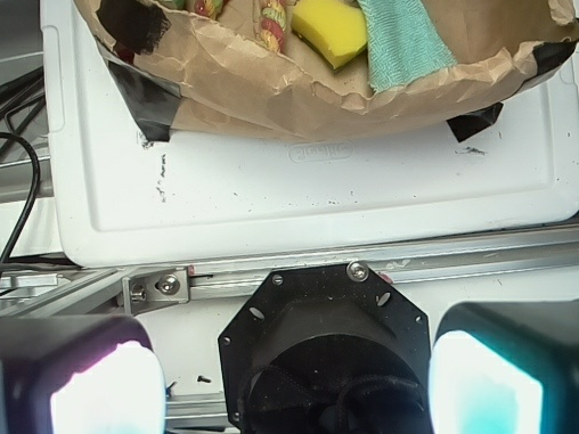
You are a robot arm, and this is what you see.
Find a metal rail. Give the pixel, then the depth in cm. It may not be in the frame, in which case answer None.
(484, 253), 29.7 centimeters

The point at (311, 155) or the point at (347, 130), which one's closer?
The point at (347, 130)

Camera-to-point at (13, 213) range?
Approximately 31.0 centimeters

When you look at this picture and think about how far things are from the camera, which would you say is nearer, the white lid at (314, 190) or the point at (217, 48)? It may not be in the frame, in which case answer None.
The point at (217, 48)

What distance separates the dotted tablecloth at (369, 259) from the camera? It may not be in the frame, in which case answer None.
None

Guess how far the paper bag at (279, 82) is from the lens. It may not be in the frame, in which case answer None.
Approximately 15.2 centimeters

